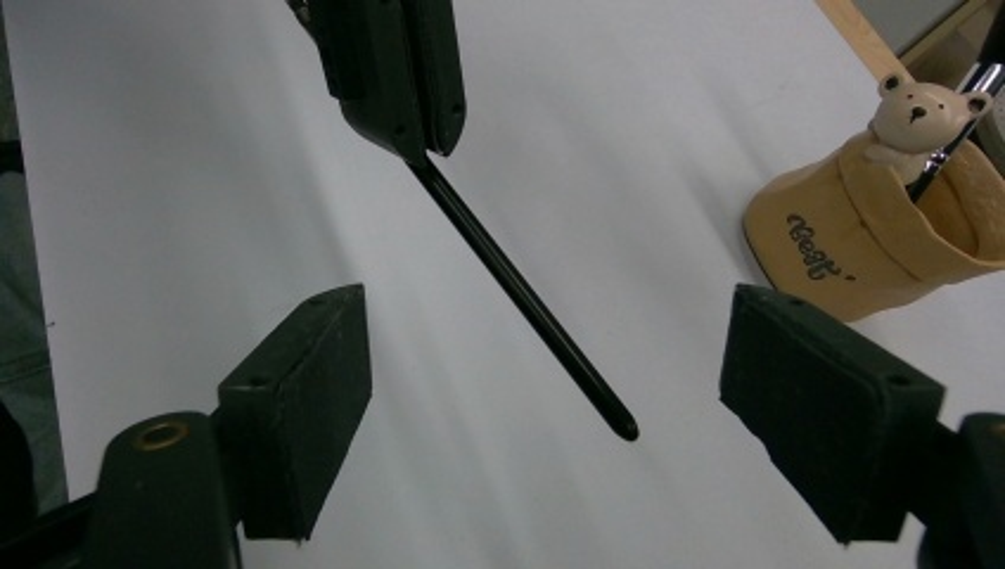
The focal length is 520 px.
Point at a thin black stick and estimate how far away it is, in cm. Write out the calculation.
Location: (615, 413)
Endpoints: (420, 167), (634, 436)
Span in the image = √((634 − 420)² + (436 − 167)²) = 344 px
Physical span ≈ 8.3 cm
Distance = focal length × physical span ÷ span in the image = 520 × 8.3 ÷ 344 = 12.5 cm
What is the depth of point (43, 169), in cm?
18.9
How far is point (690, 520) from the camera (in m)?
0.201
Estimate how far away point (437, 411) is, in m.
0.192
